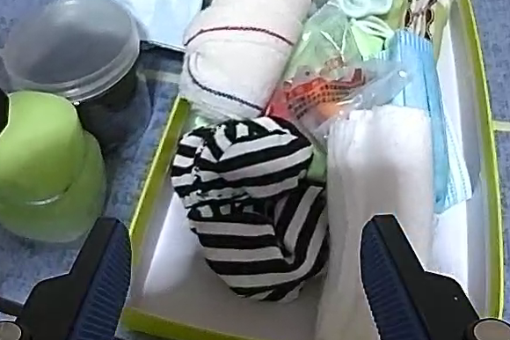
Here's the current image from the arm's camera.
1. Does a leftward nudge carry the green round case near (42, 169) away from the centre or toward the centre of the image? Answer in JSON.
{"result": "away from the centre"}
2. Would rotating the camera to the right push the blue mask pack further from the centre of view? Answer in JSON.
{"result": "no"}
